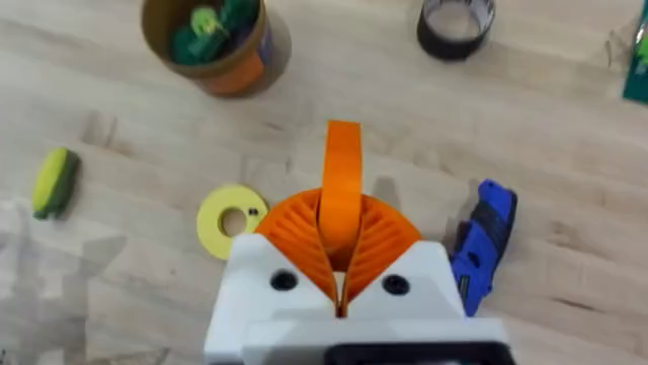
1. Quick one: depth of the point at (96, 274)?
0.468 meters.
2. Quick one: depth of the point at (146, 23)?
0.413 meters.
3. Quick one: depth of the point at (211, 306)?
0.451 meters.
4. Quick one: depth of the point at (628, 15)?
0.479 meters.
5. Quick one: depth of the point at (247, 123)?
0.489 meters.
